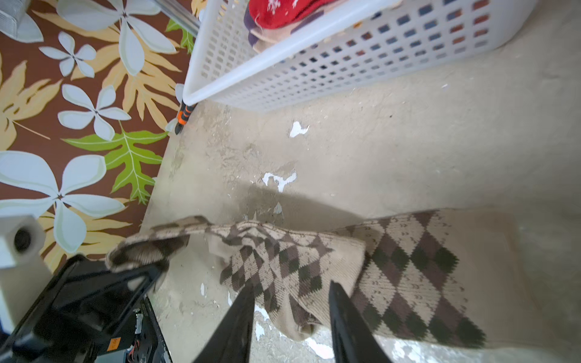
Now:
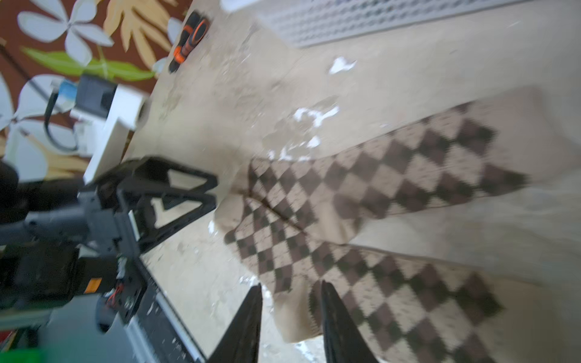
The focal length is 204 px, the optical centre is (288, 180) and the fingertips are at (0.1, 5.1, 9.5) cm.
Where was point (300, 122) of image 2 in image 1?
[267, 186]
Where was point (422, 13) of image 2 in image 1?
[362, 80]
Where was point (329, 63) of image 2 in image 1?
[289, 127]
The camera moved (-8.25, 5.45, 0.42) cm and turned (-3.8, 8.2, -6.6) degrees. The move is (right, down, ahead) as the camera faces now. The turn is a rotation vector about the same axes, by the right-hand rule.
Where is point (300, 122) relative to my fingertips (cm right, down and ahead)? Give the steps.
In image 1: (267, 186)
Lens distortion: small
Without the rotation = (267, 186) rotated by (3.8, -8.2, 6.6) degrees = (237, 168)
Parallax in x = 237 - 300 = -63 px
Pixels from centre = 237 - 288 = -51 px
Depth = (focal length * move right - pixels from centre * move ahead) / parallax = (204 * (-8.25) - (-51) * 0.42) / (-63) = (-1683 - (-21.42)) / (-63) = -1661.58 / (-63) = 26.4 cm
Right of the camera ≈ 1.5 cm
Down from the camera ≈ -7.1 cm
Offset = (right, down, depth) - fingertips = (1.5, -7.1, 26.4) - (0.1, 5.1, 9.5) = (1.4, -12.2, 16.9) cm
If I closed now, would that point be between the fingertips? no
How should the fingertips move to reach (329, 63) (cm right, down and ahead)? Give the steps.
In image 1: (289, 127)
Lens distortion: small
Without the rotation = (289, 127) rotated by (3.8, -8.2, 6.6) degrees = (266, 111)
Parallax in x = 266 - 329 = -63 px
Pixels from centre = 266 - 288 = -22 px
Depth = (focal length * move right - pixels from centre * move ahead) / parallax = (204 * (-8.25) - (-22) * 0.42) / (-63) = (-1683 - (-9.24)) / (-63) = -1673.76 / (-63) = 26.6 cm
Right of the camera ≈ 5.3 cm
Down from the camera ≈ -14.3 cm
Offset = (right, down, depth) - fingertips = (5.3, -14.3, 26.6) - (0.1, 5.1, 9.5) = (5.2, -19.4, 17.1) cm
If I closed now, would that point be between the fingertips? no
